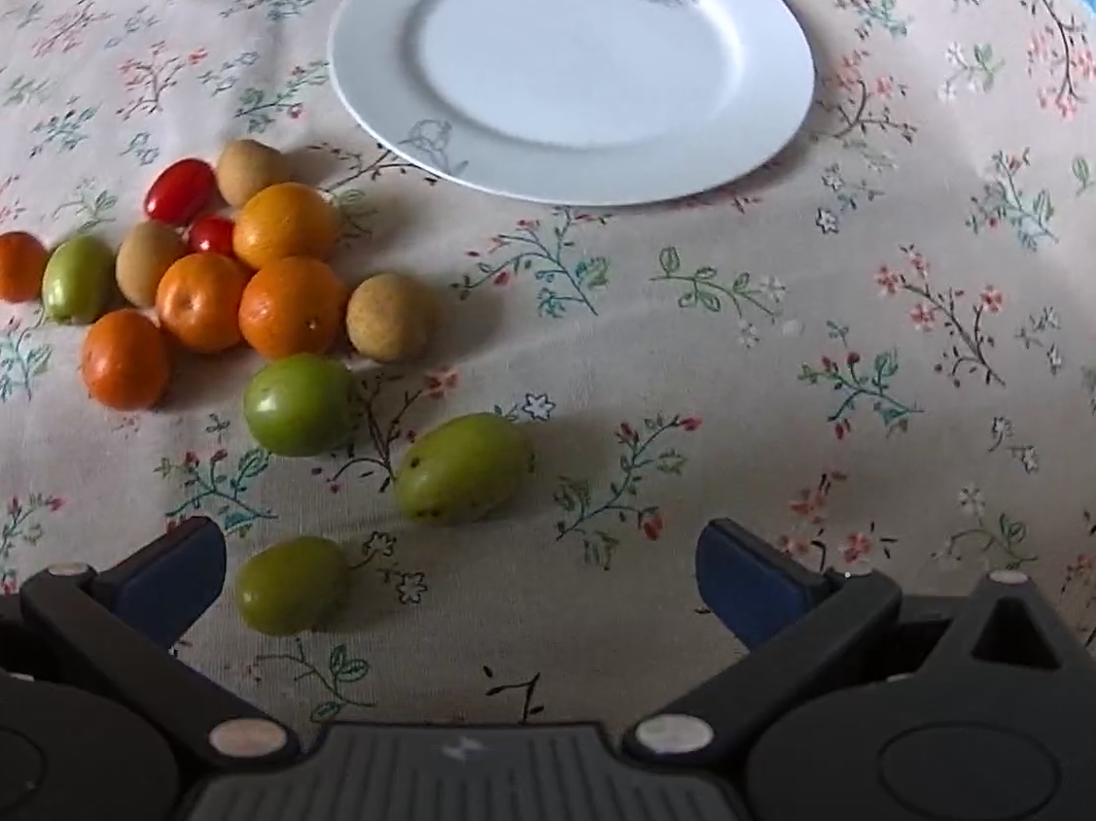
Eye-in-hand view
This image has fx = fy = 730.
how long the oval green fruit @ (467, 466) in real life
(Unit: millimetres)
Looks like 38 mm.
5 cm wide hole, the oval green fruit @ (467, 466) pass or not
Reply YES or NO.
YES
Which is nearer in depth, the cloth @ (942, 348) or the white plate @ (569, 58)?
Going with the cloth.
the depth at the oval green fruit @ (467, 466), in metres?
I'd say 0.182 m.
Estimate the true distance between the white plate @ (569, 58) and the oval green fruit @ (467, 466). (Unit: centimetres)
I'd say 18.8 cm.
